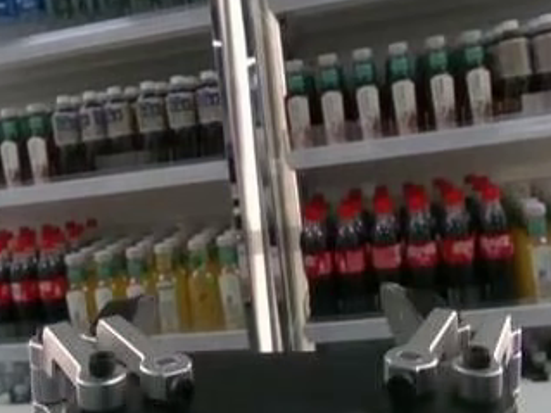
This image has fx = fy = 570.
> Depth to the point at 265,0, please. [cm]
Depth: 114.9 cm.
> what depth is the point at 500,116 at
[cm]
Close to 114.3 cm.
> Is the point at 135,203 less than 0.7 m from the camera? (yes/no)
No.
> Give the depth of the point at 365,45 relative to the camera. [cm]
It's roughly 142.0 cm from the lens.
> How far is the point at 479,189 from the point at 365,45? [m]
roughly 0.480 m
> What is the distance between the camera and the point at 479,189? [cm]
It's 117.2 cm away.
